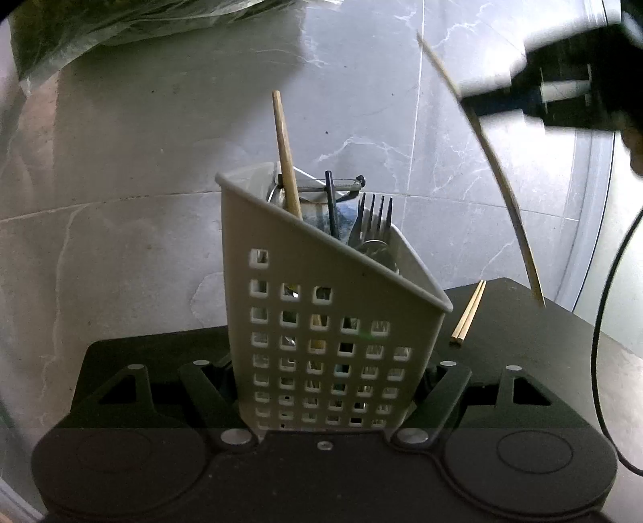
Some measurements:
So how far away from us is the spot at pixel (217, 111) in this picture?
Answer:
0.257 meters
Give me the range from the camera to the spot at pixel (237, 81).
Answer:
0.249 meters
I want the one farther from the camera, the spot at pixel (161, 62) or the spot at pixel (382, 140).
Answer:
The spot at pixel (382, 140)
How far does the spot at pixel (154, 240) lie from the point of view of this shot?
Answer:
0.289 meters
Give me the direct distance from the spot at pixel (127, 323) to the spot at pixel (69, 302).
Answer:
0.085 meters
